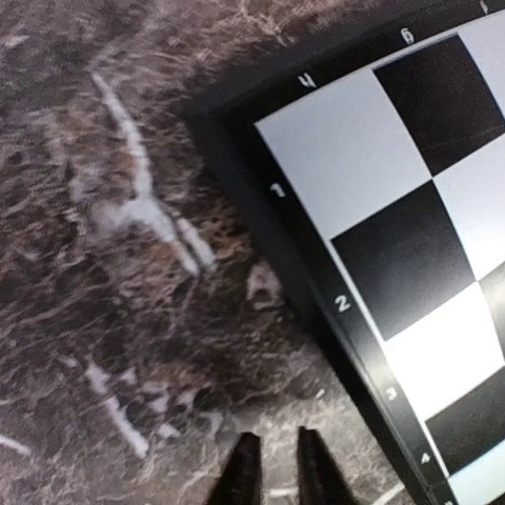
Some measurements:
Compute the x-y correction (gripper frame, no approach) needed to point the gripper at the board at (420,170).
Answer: 3.5 cm right, 7.2 cm up
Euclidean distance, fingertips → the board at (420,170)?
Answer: roughly 8.3 cm
